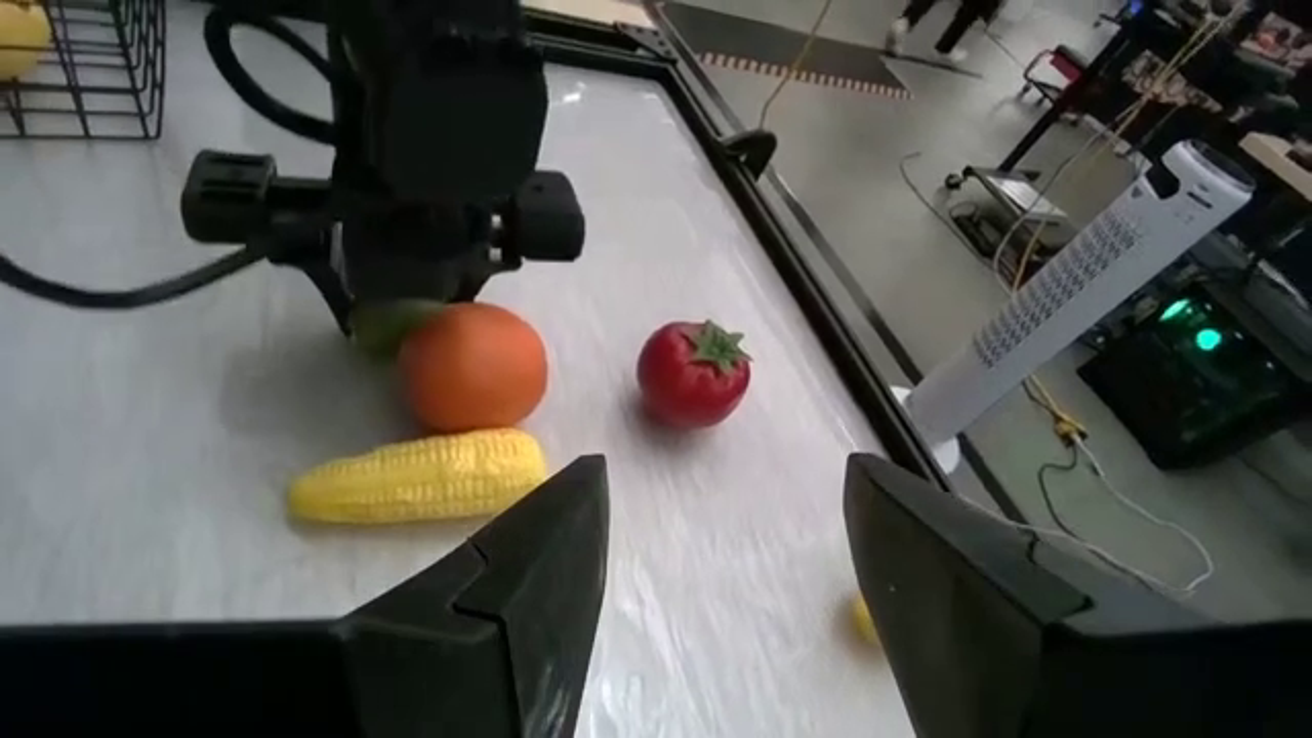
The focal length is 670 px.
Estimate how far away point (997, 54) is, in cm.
514.3
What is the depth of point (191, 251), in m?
0.389
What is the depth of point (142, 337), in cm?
34.6
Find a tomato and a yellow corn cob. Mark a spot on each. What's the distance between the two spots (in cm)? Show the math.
Tomato: pixel (693, 370), depth ≈ 40.2 cm
Yellow corn cob: pixel (462, 474), depth ≈ 31.7 cm
Offset across the image ≈ 12.4 cm
Depth offset = 40.2 − 31.7 = 8.5 cm
Straight-line distance = √(offset across the image² + depth offset²) = √(12.4² + 8.5²) = 15.0 cm
